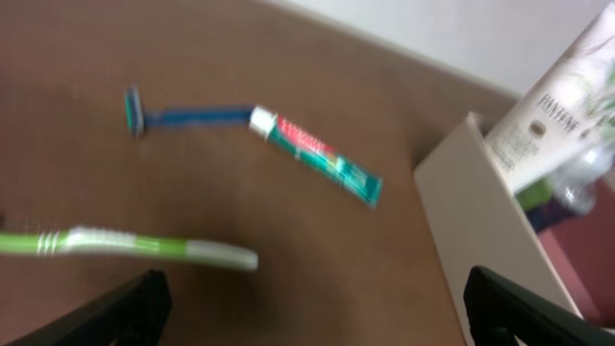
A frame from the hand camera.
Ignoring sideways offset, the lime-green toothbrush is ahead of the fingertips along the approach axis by 8.8 centimeters.
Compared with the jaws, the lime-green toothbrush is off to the left.
